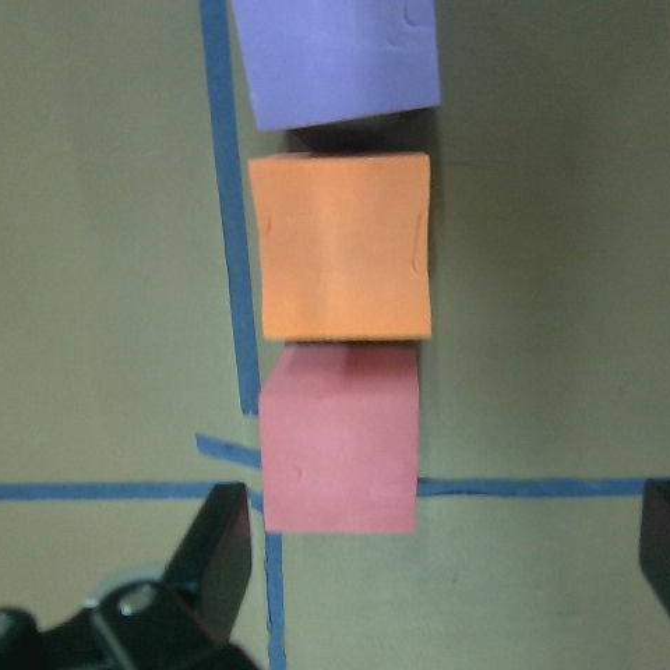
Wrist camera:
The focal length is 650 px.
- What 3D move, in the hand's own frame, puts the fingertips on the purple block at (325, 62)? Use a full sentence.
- It's 3.4 cm to the left, 11.0 cm up and 5.9 cm forward.
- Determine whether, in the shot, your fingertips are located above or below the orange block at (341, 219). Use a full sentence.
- In the shot, the fingertips are below the orange block at (341, 219).
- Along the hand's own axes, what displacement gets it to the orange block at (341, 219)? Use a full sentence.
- Go 3.2 cm to the left, 6.3 cm up and 7.0 cm forward.
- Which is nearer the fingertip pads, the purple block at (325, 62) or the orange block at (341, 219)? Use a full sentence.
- Between the orange block at (341, 219) and the purple block at (325, 62), the end-of-arm tool is nearest to the orange block.
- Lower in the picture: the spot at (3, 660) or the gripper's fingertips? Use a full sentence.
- In the picture, the spot at (3, 660) appears lower than the gripper's fingertips.
